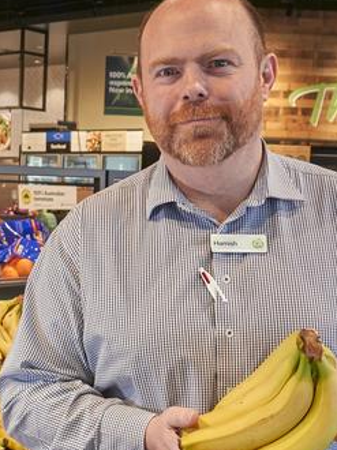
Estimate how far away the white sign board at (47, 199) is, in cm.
394.7
